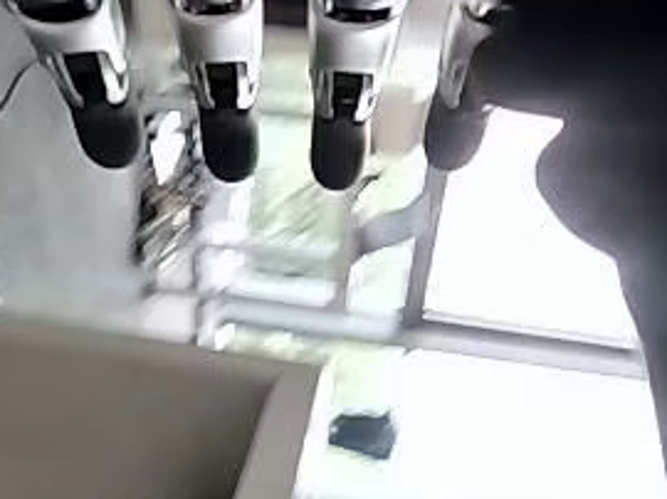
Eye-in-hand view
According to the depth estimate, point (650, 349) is 4 inches from the camera.
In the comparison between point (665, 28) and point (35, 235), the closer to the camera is point (665, 28).
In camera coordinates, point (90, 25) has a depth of 6 inches.
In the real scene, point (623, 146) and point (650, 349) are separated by 1 inch, point to point.
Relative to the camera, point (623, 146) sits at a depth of 3 inches.
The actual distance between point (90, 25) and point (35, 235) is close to 57 inches.
